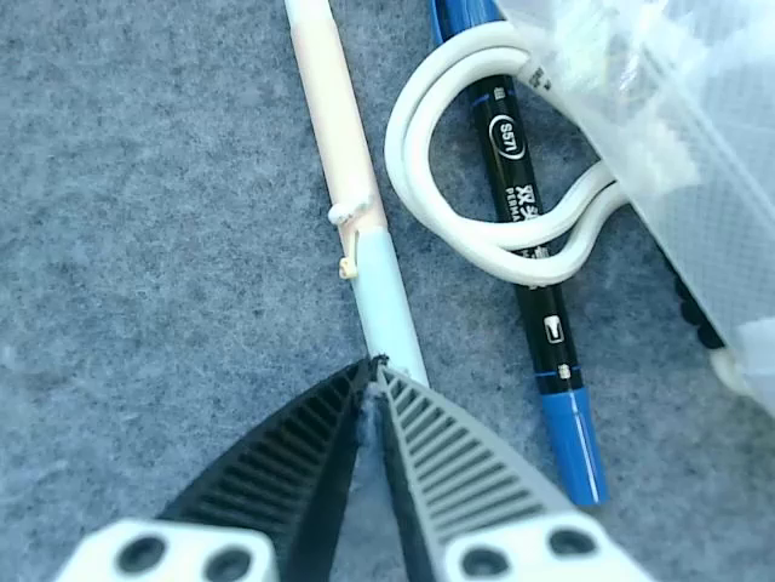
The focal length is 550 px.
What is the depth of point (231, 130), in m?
0.146
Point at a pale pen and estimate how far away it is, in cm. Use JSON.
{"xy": [345, 144], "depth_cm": 13.0}
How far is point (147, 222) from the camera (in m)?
0.145
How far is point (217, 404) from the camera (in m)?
0.137
